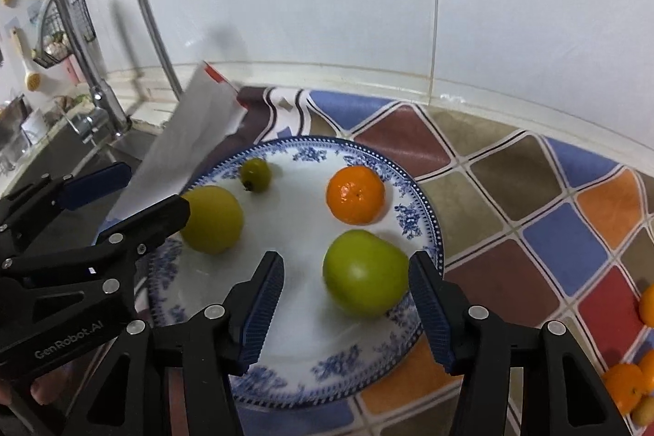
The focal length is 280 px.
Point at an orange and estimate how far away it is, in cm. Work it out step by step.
Location: (355, 191)
Opposite edges: (326, 195), (384, 195)
Size in the image = 384 - 326 = 58 px
Physical size: about 3.9 cm
Depth = focal length * physical size / size in the image = 280 * 3.9 / 58 = 18.8 cm
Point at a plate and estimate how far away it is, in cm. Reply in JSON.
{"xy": [319, 355], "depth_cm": 13.8}
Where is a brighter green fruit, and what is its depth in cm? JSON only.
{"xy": [365, 272], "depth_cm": 13.5}
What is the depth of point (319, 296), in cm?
16.6
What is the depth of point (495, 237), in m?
0.185
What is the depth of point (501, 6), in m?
0.156
